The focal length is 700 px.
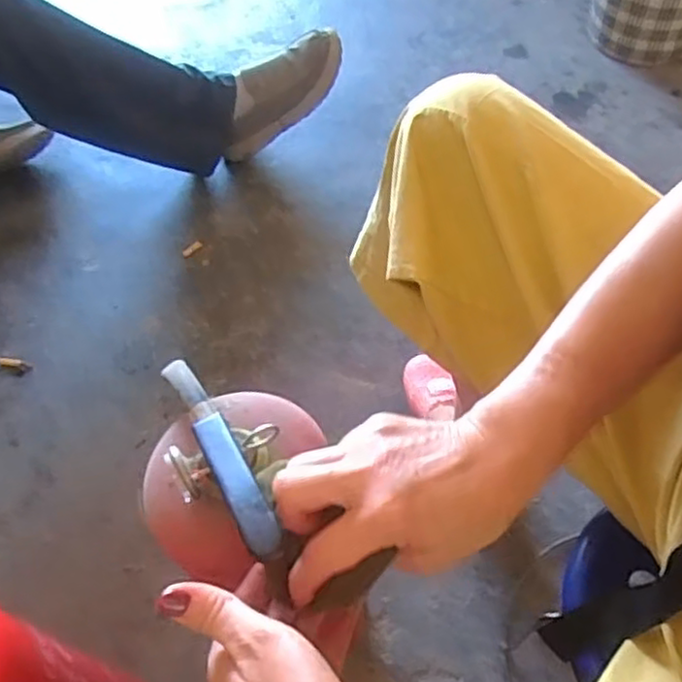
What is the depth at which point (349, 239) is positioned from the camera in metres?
1.090

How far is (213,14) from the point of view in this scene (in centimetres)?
151.1

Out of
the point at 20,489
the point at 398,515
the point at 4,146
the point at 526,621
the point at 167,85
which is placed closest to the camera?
the point at 398,515

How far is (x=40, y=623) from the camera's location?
32.03 inches

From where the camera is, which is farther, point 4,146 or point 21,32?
point 4,146

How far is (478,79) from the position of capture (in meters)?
0.537

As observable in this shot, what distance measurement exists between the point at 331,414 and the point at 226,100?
543 mm

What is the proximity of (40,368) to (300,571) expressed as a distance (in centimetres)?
73.4

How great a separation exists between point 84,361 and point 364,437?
0.709 meters

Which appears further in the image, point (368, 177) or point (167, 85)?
point (368, 177)

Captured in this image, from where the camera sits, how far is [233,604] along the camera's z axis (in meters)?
0.353

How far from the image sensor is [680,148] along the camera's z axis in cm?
108.8

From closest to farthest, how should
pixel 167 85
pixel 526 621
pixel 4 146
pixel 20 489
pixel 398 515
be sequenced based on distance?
pixel 398 515 → pixel 526 621 → pixel 20 489 → pixel 167 85 → pixel 4 146

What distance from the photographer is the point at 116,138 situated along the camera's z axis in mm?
1085

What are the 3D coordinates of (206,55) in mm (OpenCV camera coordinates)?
(-269, -570, 1383)

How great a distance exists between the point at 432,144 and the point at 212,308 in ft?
1.937

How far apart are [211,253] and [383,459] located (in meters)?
0.783

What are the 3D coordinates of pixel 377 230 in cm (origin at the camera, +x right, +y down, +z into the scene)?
(3.6, -10.8, 67.1)

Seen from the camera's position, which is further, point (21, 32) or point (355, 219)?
point (355, 219)

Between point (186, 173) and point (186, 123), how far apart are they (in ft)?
0.276

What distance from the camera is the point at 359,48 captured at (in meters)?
1.376

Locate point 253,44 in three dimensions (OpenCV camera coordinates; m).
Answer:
(-0.177, -0.603, 1.401)

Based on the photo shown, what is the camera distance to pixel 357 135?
126.3 cm
